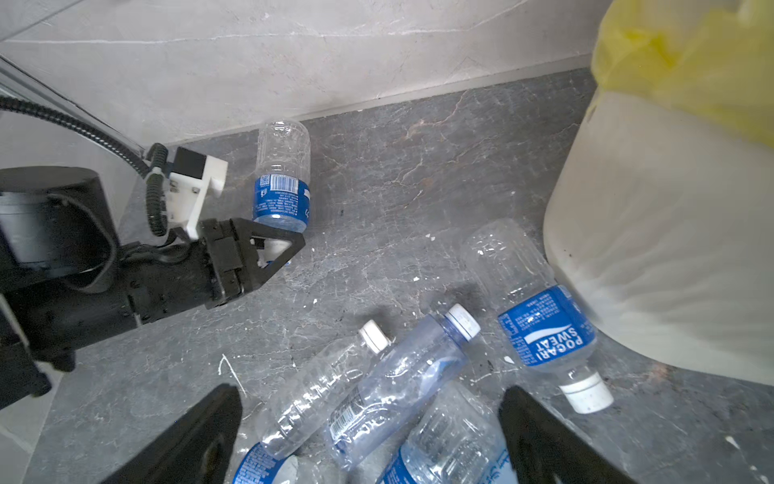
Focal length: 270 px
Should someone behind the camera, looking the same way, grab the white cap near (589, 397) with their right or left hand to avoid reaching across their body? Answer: right
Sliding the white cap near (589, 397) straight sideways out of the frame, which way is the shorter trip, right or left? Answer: right
